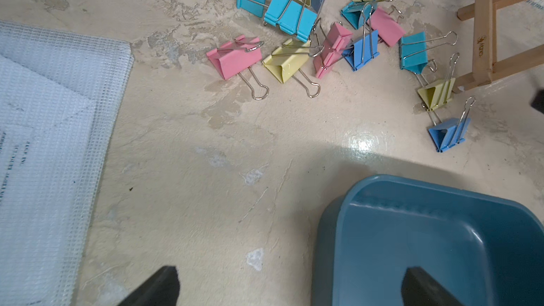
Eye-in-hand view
If the gripper were to line up with the pink binder clip at 390,31, would it shift left or right? Reply in plain English.
=> To center on the pink binder clip at 390,31, the arm must translate right.
What is the projected distance from the fingertips to the blue binder clip at 413,48 along the approach direction, in cm? Reply in plain English.
=> In the gripper's forward direction, the gap from the tips to the blue binder clip at 413,48 measures 29.2 cm.
How far ahead of your fingertips is the pink binder clip at 390,31, counting only the way the gripper faces, in cm? Reply in plain English.
=> The forward offset of the pink binder clip at 390,31 from the gripper's fingertips along the gripper's pointing direction is 28.8 cm.
Say whether the arm needs to shift left or right to align with the blue binder clip at 413,48. Reply in plain English.
=> To reach the blue binder clip at 413,48, the hand has to go right.
in the cam frame, jaws up or down toward the blue binder clip at 413,48
Reply in plain English.
=> In the gripper's camera frame, the direction toward the blue binder clip at 413,48 is up.
